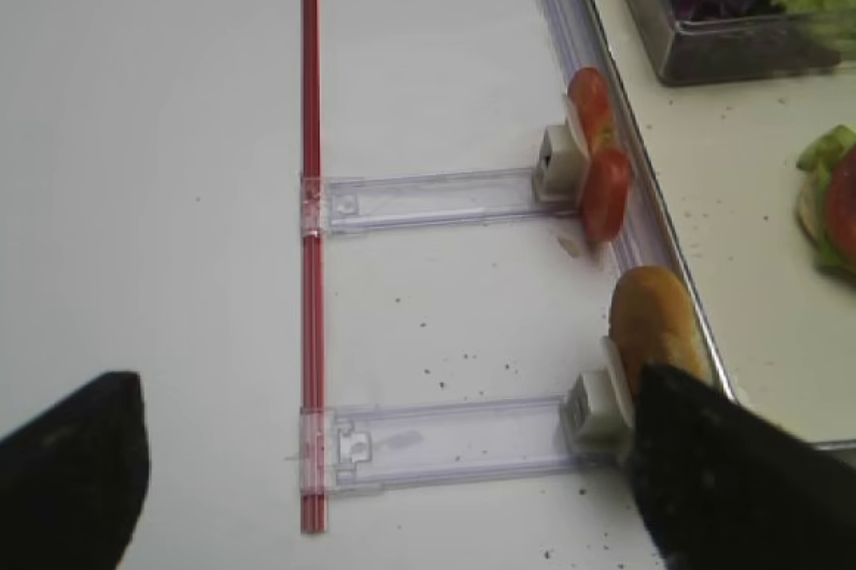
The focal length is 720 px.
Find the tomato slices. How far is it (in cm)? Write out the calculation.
Position in the image: (598, 156)
Opposite edges: (592, 70), (611, 238)
Size in the image = √((611 - 592)² + (238 - 70)²) = 169 px
Physical size ≈ 9.0 cm
Distance = focal length × physical size / size in the image = 720 × 9.0 / 169 = 38.3 cm
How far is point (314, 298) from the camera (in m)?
0.376
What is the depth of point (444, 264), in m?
0.384
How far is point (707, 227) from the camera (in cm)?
38.7
